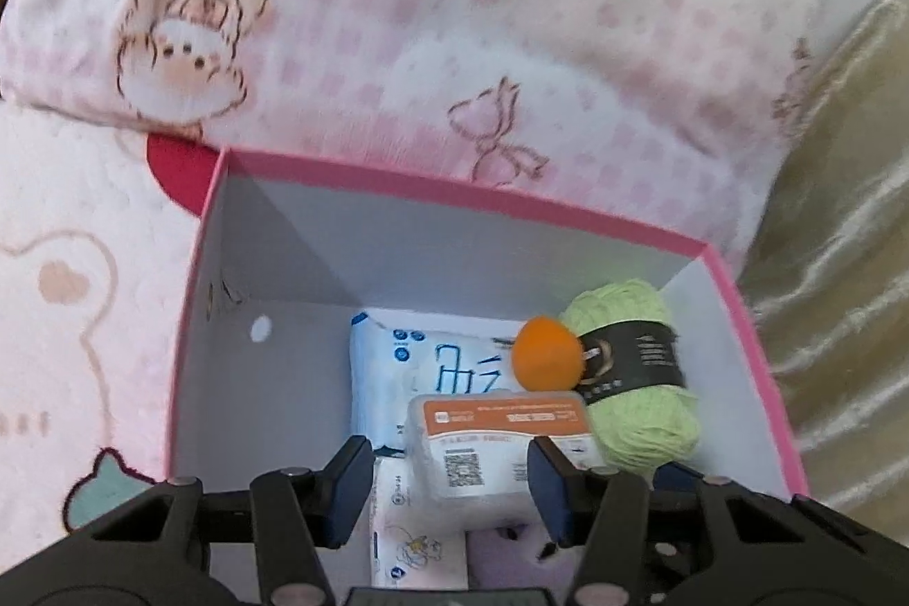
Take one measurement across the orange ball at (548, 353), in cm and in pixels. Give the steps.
Real size ~ 3.9 cm
Opposite edges: (511, 353), (582, 353)
Size in the image = 582 - 511 = 71 px
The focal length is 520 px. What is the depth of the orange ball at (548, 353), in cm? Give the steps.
Depth = focal length * real size / size in the image = 520 * 3.9 / 71 = 28.6 cm
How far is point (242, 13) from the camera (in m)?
0.26
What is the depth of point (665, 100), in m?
0.30
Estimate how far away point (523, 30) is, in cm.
28.1
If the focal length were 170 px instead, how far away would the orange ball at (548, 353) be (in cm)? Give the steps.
Depth = focal length * real size / size in the image = 170 * 3.9 / 71 = 9.3 cm
